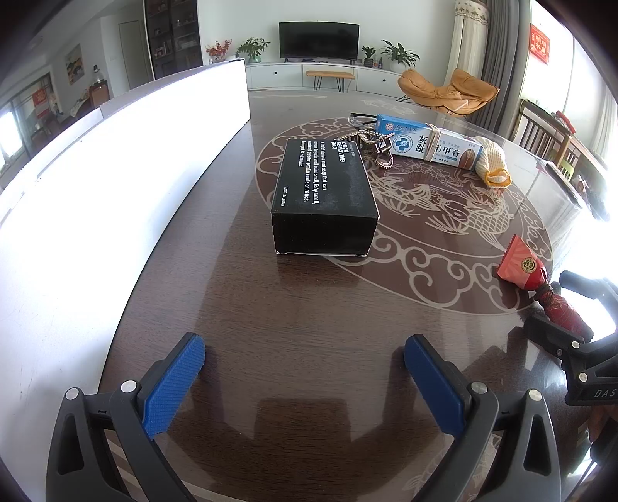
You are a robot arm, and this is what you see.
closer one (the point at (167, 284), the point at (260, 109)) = point at (167, 284)
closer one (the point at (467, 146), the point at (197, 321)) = point at (197, 321)
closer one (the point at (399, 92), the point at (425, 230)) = point at (425, 230)
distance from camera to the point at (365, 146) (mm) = 203
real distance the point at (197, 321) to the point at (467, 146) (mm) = 317
